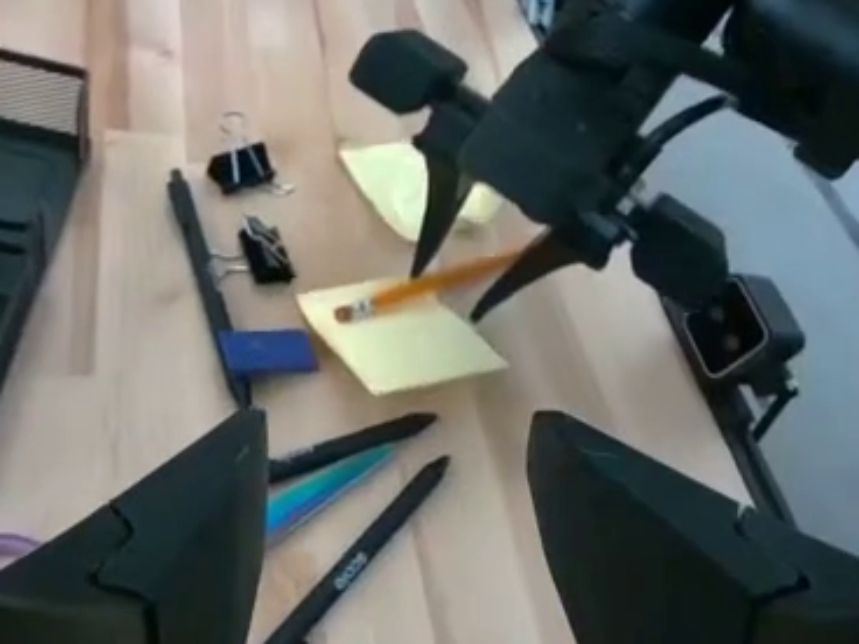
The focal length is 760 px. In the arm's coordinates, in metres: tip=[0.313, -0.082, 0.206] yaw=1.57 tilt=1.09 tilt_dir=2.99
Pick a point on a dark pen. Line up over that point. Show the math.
Dark pen: pixel (351, 568)
Going straight down, the gripper lands: below the picture
Error right in the picture: about 0.049 m
Error up in the picture: about 0.061 m
Picture right, in the arm's axes = (cos(yaw), sin(yaw)) = (cos(1.57), sin(1.57)) = (0.001, 1.000)
Picture up, in the arm's axes = (-sin(yaw), cos(yaw)) = (-1.000, 0.001)
Move = error right * picture right + error up * picture up = 0.049 * (0.001, 1.000) + 0.061 * (-1.000, 0.001) = (-0.061, 0.049) m
Target = tip + move = (0.313, -0.082) + (-0.061, 0.049) = (0.252, -0.033) m
Length of the move = sqrt((-0.061)^2 + 0.049^2) = 0.078 m
Lined up before the move (within 0.02 m)? 0.078 >= 0.02, so no
